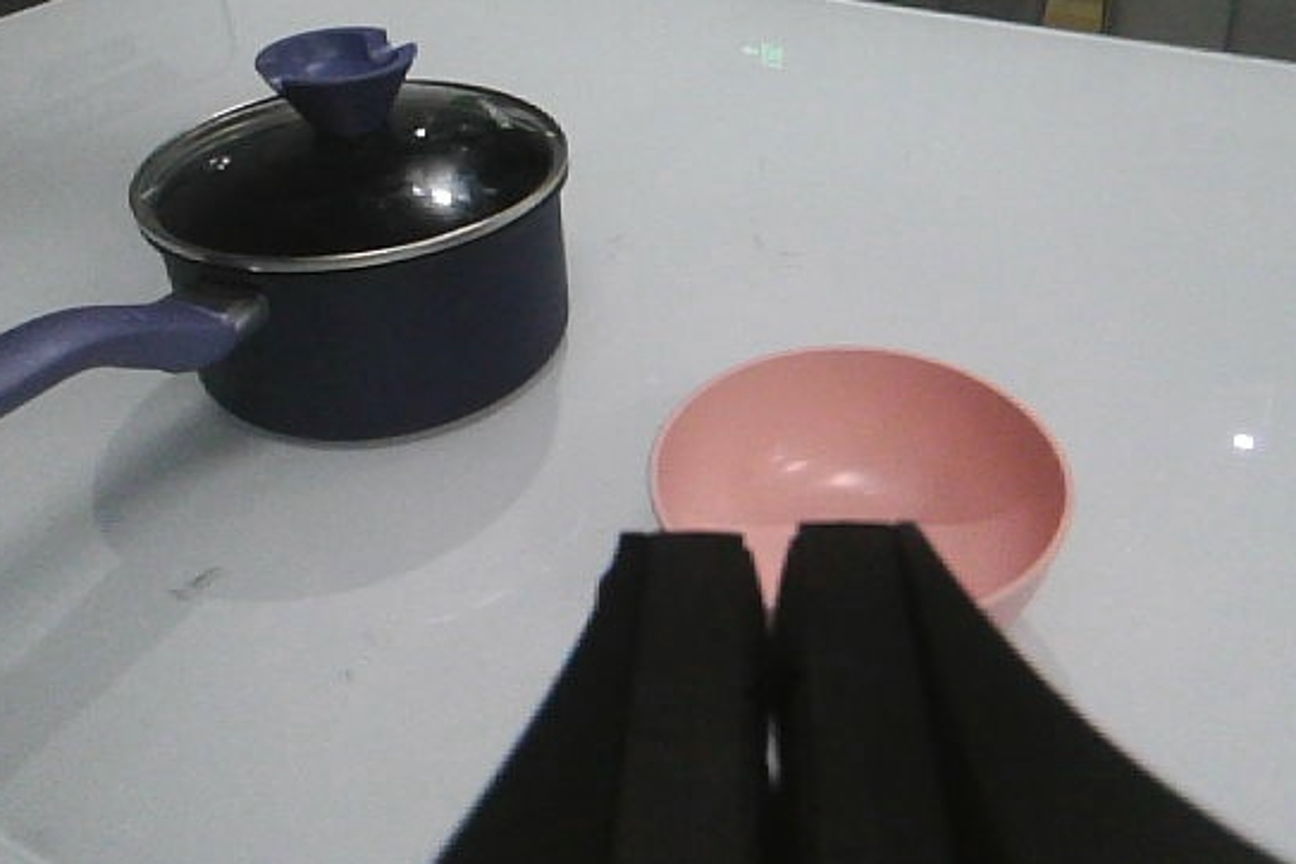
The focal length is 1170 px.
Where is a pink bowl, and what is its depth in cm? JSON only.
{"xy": [836, 430], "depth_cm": 43.8}
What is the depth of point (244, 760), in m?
0.350
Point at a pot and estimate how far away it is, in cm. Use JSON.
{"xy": [363, 251], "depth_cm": 42.8}
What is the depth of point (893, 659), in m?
0.090
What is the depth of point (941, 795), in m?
0.077
